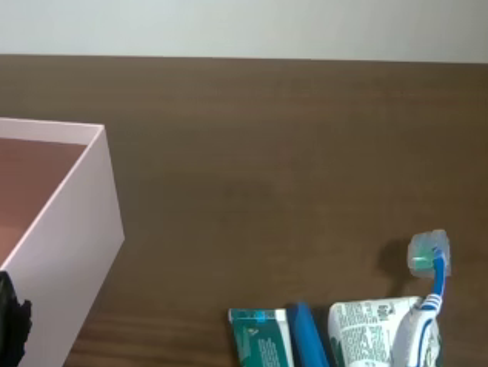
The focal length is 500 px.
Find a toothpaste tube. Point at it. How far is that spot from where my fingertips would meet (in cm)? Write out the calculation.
Where the fingertips would meet: at (256, 299), depth ≈ 9.5 cm
Toothpaste tube: at (259, 326), depth ≈ 27.6 cm
Forward = object depth − fingertip depth = 27.6 − 9.5 = 18.1 cm
Right of the fingertips ≈ 0.1 cm
Down from the fingertips ≈ 8.2 cm
Straight-line distance = √(forward² + right² + down²) = √(18.1² + 0.1² + 8.2²) = 19.9 cm
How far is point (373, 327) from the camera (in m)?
0.251
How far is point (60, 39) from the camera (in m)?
0.632
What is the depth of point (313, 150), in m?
0.449
